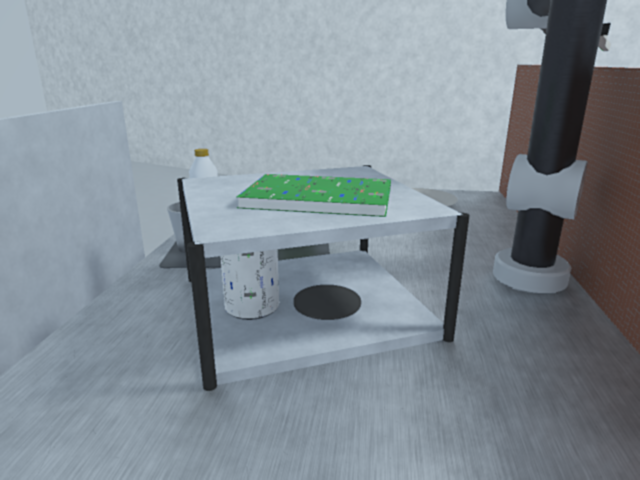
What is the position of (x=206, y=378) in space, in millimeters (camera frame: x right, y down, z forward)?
(-121, 148, 491)

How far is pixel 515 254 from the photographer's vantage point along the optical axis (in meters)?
0.730

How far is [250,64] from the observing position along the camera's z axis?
357.4 centimetres

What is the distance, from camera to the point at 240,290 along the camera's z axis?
585 mm

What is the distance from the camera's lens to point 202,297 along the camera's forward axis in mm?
457

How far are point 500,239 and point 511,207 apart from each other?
0.745 ft

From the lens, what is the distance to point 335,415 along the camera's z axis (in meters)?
0.463

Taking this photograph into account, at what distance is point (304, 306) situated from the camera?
62.9 centimetres

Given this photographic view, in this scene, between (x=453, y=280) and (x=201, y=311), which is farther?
(x=453, y=280)

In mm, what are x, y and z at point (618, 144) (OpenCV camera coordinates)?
(412, -132, 636)

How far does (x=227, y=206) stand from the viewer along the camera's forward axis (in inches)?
21.95

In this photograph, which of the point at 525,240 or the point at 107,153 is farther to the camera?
the point at 107,153

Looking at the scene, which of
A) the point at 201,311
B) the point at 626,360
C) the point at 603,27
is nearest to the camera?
the point at 201,311

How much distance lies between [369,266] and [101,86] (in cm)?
455.8

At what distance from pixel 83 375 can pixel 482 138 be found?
284.9 centimetres

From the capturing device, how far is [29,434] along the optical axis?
1.442 ft

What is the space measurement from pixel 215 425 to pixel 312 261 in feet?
1.217

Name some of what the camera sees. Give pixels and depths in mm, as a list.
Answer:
- book (318, 195): 550 mm
- coaster (327, 302): 640 mm
